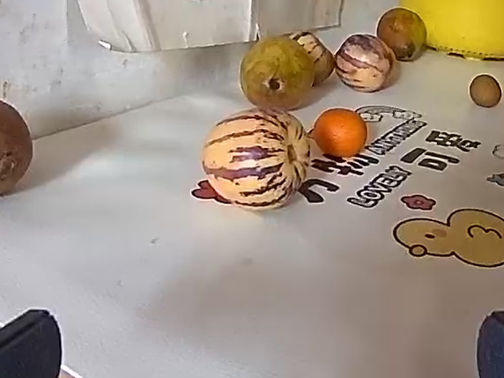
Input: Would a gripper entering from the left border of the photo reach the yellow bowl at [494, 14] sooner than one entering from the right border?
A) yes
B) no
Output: B
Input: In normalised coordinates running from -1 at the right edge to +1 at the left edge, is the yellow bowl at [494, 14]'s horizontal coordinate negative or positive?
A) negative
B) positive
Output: A
